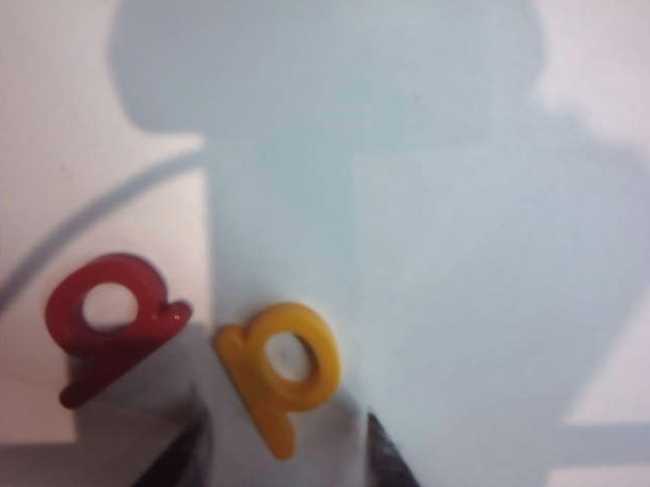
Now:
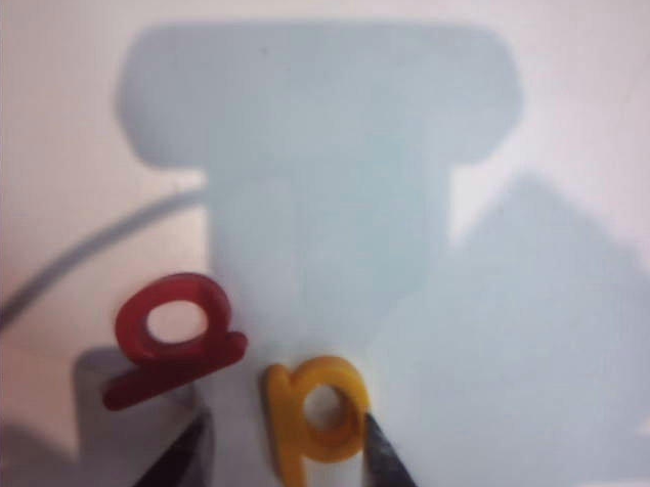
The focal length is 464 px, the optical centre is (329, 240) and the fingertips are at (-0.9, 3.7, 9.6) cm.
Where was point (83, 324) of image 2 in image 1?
[27, 327]
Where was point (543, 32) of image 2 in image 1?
out of view
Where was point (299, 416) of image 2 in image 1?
[263, 370]
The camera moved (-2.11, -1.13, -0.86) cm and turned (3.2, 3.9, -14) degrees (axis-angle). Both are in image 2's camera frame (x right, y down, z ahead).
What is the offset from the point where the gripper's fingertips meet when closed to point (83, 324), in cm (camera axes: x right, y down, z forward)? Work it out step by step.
In image 1: (27, 327)
Lens distortion: small
Without the rotation = (27, 327) rotated by (-3.2, -3.9, 14) degrees = (-39, 274)
Parallax in x = -39 - 83 = -122 px
Pixels from centre = -39 - 329 = -368 px
Depth = (focal length * move right - pixels from centre * move ahead) / parallax = (464 * (-2.11) - (-368) * (-0.86)) / (-122) = (-979.04 - 316.48) / (-122) = -1295.52 / (-122) = 10.6 cm
Right of the camera = (x - centre x) * depth / focal length = (83 - 329) * 10.6 / 464 = -5.6 cm
Down from the camera = (y - centre y) * depth / focal length = (324 - 240) * 10.6 / 464 = 1.9 cm
From the fingertips = (right, down, depth) - fingertips = (-5.6, 1.9, 10.6) - (-0.9, 3.7, 9.6) = (-4.7, -1.8, 1.0) cm
Between the fingers? no
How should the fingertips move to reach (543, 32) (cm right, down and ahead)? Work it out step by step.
In image 1: out of view, so can't triangulate
Depth by eye ~ 9.7 cm
Right of the camera = (x - centre x) * depth / focal length = (543 - 329) * 9.7 / 464 = 4.5 cm
Down from the camera = (y - centre y) * depth / focal length = (32 - 240) * 9.7 / 464 = -4.3 cm
From the fingertips = (right, down, depth) - fingertips = (4.5, -4.3, 9.7) - (-0.9, 3.7, 9.6) = (5.4, -8.0, 0.1) cm
Between the fingers? no
